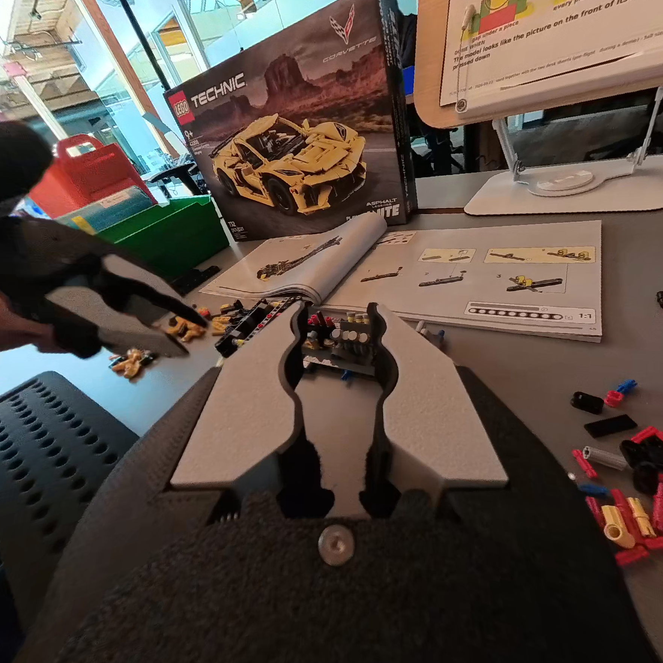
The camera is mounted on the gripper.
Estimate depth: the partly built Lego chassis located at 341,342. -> 26.7 cm
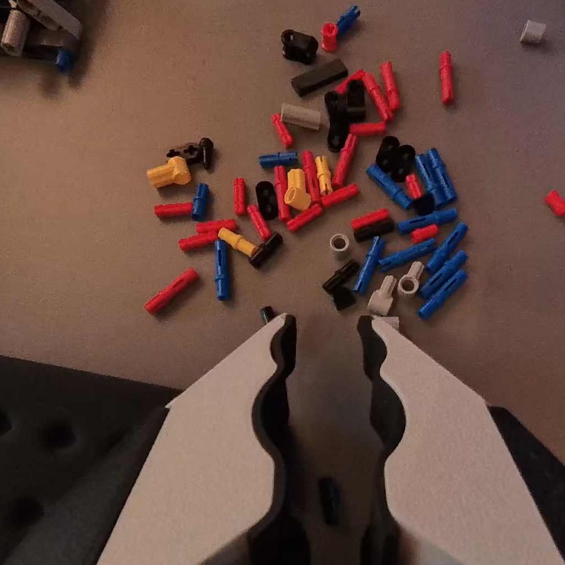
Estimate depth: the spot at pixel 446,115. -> 20.0 cm
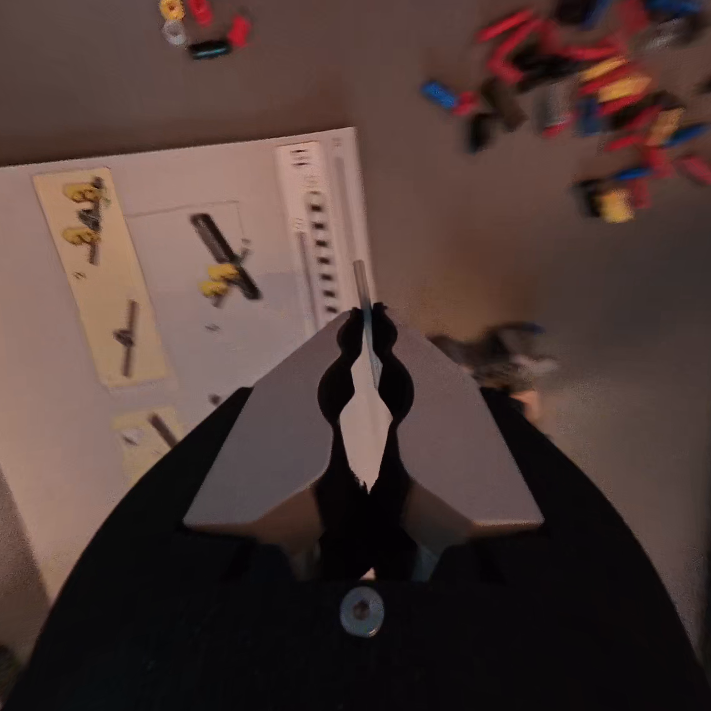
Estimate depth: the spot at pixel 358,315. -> 13.4 cm
